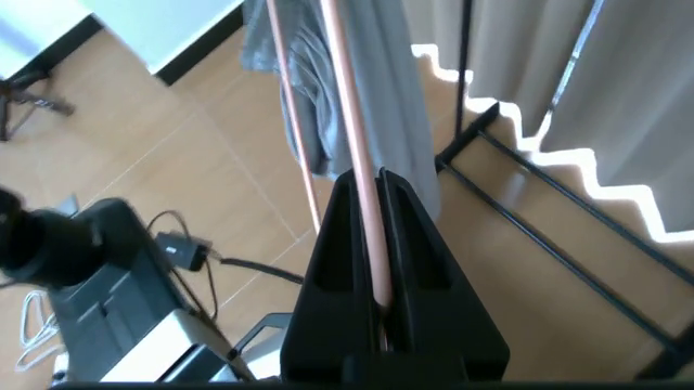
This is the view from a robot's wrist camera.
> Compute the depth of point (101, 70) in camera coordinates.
The depth is 203.6 cm.
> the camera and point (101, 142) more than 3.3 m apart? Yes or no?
No
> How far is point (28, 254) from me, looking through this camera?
Close to 37.8 cm.
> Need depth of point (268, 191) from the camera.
136.6 cm or so.
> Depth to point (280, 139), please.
144.5 cm, roughly.
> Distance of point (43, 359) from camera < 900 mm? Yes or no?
No
